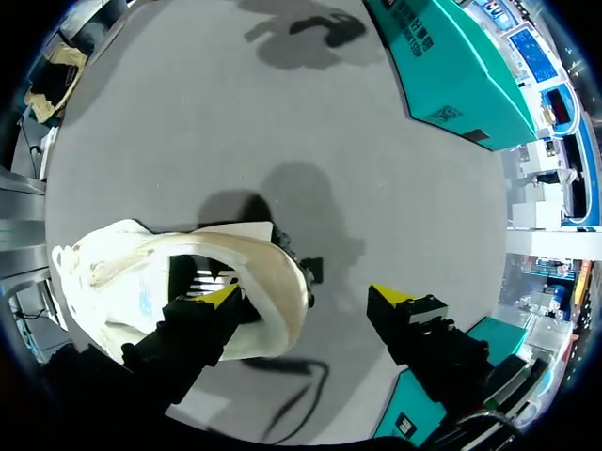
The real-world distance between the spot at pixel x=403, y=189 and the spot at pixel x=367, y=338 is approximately 0.19 m.
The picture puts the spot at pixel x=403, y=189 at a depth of 0.22 m.
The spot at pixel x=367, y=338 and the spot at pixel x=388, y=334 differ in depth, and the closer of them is the spot at pixel x=388, y=334.
